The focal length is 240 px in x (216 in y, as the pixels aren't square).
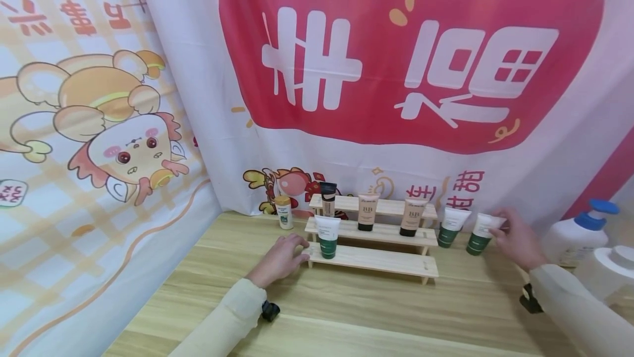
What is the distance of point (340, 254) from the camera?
0.562 m

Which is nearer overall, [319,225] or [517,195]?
[319,225]

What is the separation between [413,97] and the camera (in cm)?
47.3

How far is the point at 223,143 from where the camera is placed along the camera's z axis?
625 millimetres

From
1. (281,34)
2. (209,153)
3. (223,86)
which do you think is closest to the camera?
(281,34)

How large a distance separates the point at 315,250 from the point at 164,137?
0.444 m

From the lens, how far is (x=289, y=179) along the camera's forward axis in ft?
2.110

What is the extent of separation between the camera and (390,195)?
623mm

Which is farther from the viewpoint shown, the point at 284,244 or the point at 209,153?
the point at 209,153

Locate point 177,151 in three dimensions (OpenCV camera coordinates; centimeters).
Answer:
(-34.8, -7.0, 57.6)

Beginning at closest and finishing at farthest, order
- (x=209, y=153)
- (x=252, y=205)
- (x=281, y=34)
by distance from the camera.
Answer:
(x=281, y=34)
(x=209, y=153)
(x=252, y=205)

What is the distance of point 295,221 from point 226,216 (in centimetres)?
21.9

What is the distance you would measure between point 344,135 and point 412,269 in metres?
0.354

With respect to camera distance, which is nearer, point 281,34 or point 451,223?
point 281,34

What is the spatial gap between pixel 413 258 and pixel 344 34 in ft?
1.717

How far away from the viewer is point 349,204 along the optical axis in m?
0.633

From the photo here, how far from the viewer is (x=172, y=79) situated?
1.700 feet

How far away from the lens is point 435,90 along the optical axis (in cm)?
45.8

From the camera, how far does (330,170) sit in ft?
2.016

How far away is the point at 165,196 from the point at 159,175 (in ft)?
0.198

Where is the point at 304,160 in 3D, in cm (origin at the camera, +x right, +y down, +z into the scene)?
(-4.7, -5.2, 62.4)

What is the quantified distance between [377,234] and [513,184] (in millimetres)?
339

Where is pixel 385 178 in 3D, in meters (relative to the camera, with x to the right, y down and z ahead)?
(0.160, 0.002, 0.595)
